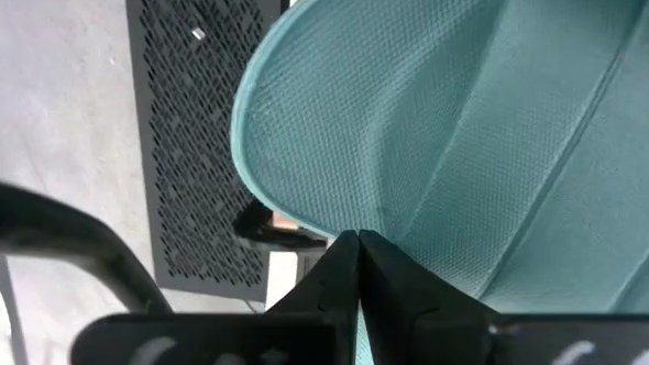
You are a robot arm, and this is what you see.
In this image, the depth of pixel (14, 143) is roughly 129 cm.
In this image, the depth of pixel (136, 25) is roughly 54 cm.
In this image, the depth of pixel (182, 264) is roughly 67 cm.
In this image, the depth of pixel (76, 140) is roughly 125 cm.
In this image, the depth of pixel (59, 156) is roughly 128 cm.
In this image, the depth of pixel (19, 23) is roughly 115 cm.
